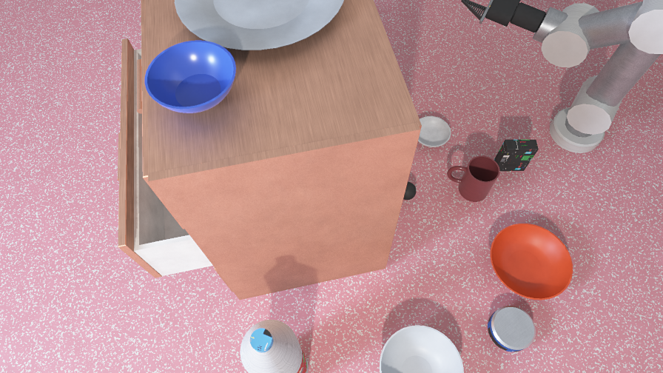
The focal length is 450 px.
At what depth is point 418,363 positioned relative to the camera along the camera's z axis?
883 millimetres

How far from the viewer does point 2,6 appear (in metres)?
1.43

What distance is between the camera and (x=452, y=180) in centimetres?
105.4

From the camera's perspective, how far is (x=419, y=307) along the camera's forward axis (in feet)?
3.08

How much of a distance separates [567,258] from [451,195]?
0.28 m

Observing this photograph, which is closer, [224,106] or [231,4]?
[224,106]

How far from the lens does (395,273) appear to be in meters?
0.98

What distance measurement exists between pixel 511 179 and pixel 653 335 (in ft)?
1.38

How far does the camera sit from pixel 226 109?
1.824 ft

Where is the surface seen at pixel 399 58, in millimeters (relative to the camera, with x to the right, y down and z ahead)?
(192, -362, 1277)

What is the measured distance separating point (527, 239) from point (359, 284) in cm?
38.5

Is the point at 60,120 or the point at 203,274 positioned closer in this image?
the point at 203,274

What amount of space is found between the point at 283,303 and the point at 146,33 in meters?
0.58

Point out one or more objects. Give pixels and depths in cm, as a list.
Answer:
- bowl [531,261]: 97.7 cm
- can [511,328]: 88.0 cm
- mug [479,172]: 105.8 cm

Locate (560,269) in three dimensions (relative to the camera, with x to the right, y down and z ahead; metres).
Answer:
(0.482, 0.174, 0.949)

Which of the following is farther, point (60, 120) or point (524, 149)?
point (60, 120)

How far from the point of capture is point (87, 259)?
1008 mm

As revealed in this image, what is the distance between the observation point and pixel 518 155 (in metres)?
1.03
